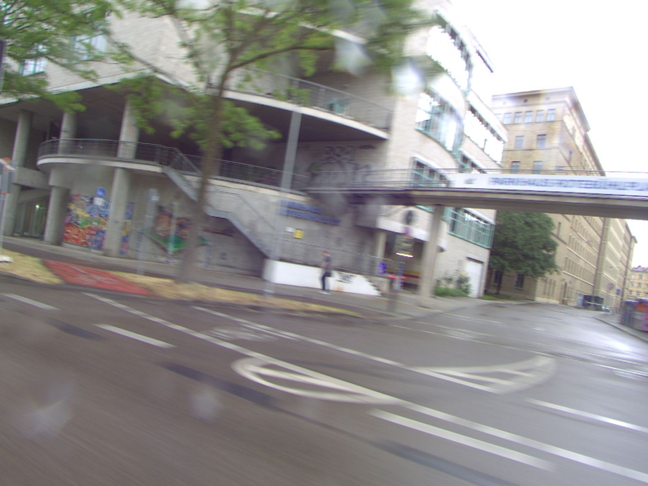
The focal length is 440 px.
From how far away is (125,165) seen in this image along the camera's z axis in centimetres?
2204

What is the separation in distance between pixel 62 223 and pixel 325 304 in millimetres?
20255

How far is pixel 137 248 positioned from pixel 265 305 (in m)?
14.2

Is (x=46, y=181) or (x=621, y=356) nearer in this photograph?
(x=621, y=356)

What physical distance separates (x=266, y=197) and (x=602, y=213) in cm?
1496

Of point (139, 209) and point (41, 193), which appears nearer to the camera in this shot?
point (139, 209)

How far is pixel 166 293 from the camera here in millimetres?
11675

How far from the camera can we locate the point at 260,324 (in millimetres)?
9661

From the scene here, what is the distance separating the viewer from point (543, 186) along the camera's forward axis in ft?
57.4

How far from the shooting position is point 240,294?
13.1m

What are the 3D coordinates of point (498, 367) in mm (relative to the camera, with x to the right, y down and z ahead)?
(3369, 2341, 8581)

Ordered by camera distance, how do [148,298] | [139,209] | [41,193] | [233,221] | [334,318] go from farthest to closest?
[41,193], [139,209], [233,221], [334,318], [148,298]

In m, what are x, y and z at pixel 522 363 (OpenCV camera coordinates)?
(4.27, 2.51, 9.55)

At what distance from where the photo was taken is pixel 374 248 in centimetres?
2516

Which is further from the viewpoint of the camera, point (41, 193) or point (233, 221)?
point (41, 193)

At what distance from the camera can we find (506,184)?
718 inches

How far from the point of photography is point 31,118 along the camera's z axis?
3039 cm

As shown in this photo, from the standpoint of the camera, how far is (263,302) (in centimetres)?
1222

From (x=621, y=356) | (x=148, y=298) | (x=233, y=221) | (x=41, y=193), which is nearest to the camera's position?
(x=148, y=298)

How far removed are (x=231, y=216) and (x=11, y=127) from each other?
25.9 m

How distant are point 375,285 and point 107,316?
18250mm

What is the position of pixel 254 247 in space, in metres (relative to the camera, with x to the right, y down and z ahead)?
(-3.70, 0.25, 23.13)

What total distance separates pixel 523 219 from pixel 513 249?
4839mm
